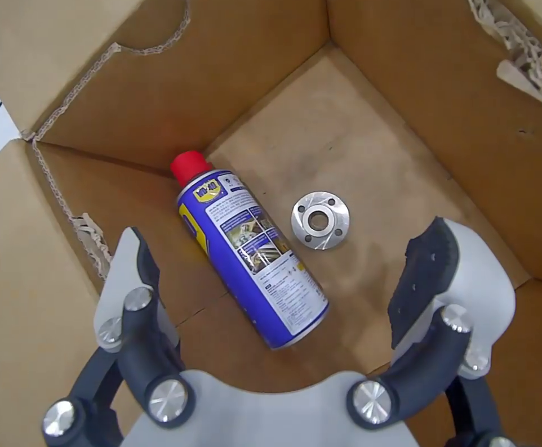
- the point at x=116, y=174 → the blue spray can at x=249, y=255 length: 13cm
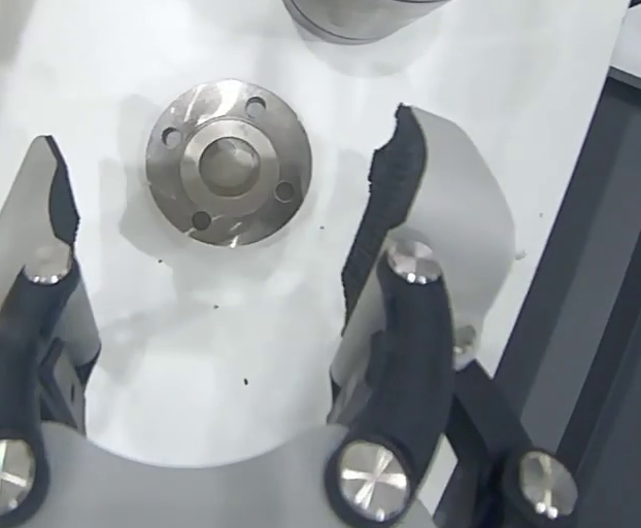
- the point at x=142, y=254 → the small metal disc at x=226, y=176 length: 4cm
